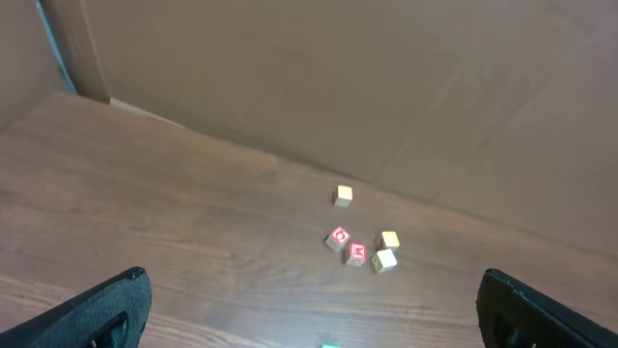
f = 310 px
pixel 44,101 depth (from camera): 0.636 meters
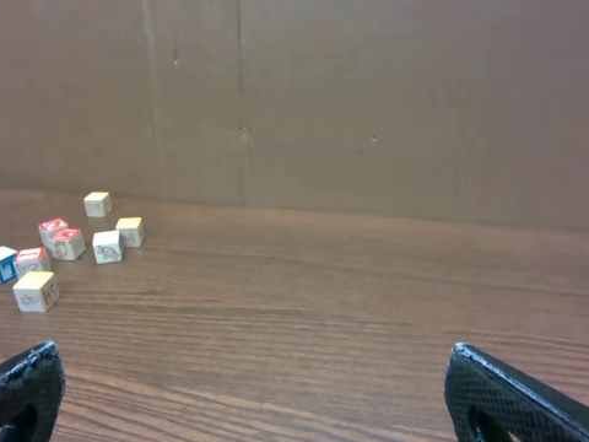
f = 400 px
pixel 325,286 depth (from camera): 0.448 meters
